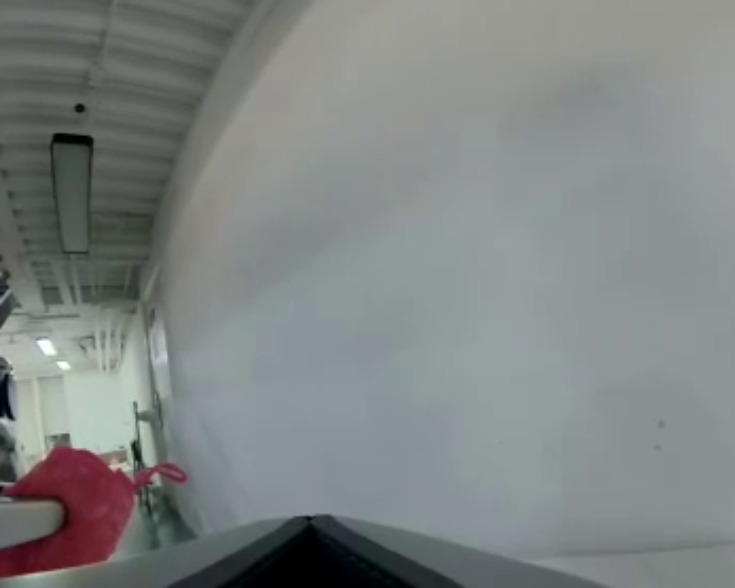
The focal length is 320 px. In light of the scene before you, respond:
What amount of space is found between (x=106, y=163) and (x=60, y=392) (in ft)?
15.21

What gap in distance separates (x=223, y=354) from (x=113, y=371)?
13.636ft

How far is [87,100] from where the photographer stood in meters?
1.08

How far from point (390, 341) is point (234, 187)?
2.738ft

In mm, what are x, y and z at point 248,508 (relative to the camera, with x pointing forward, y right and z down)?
(975, -437, 806)

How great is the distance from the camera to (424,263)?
0.51 metres

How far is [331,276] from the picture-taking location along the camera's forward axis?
66.2 cm

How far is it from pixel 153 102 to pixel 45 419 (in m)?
5.23

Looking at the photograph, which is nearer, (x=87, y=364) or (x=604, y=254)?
(x=604, y=254)

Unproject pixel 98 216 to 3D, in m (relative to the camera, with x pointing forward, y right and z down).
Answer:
(1.864, -1.909, -0.652)

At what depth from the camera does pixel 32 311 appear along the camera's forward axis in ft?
8.07

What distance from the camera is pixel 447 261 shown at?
481 millimetres

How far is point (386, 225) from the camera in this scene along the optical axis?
0.56m

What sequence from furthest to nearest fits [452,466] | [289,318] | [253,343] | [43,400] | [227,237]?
[43,400]
[227,237]
[253,343]
[289,318]
[452,466]

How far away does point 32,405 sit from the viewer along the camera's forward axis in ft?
10.43

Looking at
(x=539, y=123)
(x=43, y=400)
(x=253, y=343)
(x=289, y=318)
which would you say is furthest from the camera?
(x=43, y=400)

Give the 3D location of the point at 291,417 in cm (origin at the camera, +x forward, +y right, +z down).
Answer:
(76.3, -19.4, 31.8)

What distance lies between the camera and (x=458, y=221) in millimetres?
470

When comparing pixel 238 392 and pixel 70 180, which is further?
pixel 70 180

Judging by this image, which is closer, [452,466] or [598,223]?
[598,223]

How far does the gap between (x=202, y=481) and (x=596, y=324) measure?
1891mm

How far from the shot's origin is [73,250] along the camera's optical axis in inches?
64.47

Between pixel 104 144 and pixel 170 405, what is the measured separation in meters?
1.74
